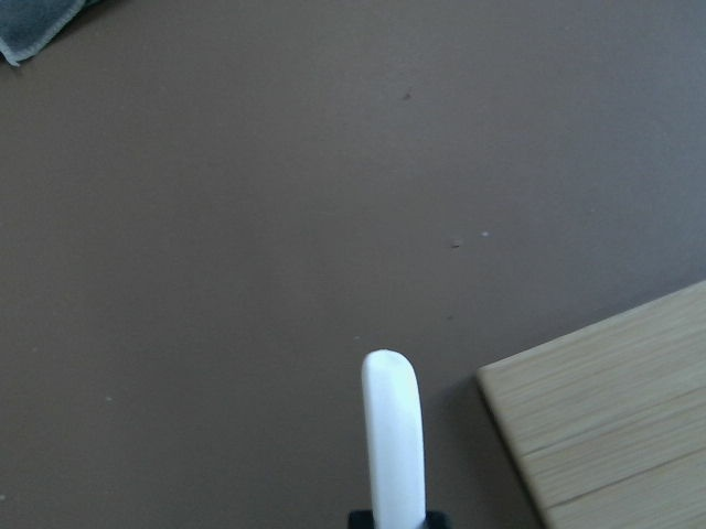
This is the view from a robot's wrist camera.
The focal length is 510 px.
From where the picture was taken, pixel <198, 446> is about 264 mm away.
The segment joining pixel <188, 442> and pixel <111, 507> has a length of 50 mm.
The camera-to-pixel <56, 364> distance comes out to 287 mm.
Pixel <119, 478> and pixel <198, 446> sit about 45 mm from each other.
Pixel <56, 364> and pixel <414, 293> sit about 204 mm from each other.
